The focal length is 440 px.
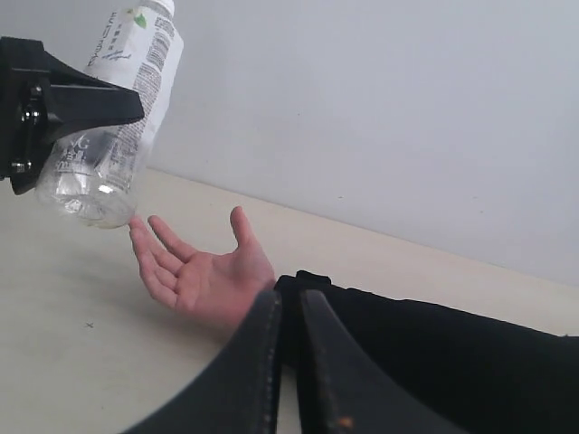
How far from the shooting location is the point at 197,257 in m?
0.417

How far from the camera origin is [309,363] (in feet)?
0.301

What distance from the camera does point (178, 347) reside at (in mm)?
454

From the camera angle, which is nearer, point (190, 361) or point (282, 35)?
point (190, 361)

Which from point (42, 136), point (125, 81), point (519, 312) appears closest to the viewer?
point (42, 136)

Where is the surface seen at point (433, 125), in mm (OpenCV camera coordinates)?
(205, -106, 629)

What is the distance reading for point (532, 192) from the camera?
0.630 m

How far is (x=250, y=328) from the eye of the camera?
0.307ft

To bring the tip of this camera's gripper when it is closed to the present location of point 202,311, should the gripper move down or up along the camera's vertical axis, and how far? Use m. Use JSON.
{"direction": "down", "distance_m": 0.063}

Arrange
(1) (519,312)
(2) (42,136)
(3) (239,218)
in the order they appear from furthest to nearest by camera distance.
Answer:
1. (1) (519,312)
2. (3) (239,218)
3. (2) (42,136)

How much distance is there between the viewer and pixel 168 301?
0.389m

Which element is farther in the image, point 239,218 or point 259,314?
point 239,218

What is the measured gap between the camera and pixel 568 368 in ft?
0.876

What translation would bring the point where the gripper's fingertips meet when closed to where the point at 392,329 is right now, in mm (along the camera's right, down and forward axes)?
(72, 57, 196)

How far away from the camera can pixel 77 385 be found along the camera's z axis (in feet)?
1.309

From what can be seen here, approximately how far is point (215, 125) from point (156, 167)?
6.14 inches

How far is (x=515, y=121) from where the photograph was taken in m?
0.596

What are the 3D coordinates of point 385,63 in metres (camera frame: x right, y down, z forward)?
(0.134, -0.187, 0.612)

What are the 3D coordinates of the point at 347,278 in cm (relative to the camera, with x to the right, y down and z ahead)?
(8.1, 10.6, 60.5)

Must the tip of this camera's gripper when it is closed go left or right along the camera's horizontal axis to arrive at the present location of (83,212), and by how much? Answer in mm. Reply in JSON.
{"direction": "left", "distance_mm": 132}

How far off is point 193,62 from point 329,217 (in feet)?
1.081

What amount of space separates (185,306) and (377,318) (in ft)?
0.548

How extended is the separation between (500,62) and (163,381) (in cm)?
53.8

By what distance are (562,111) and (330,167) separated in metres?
0.317

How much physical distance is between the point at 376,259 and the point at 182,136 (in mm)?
383

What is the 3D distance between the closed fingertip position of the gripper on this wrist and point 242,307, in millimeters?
270
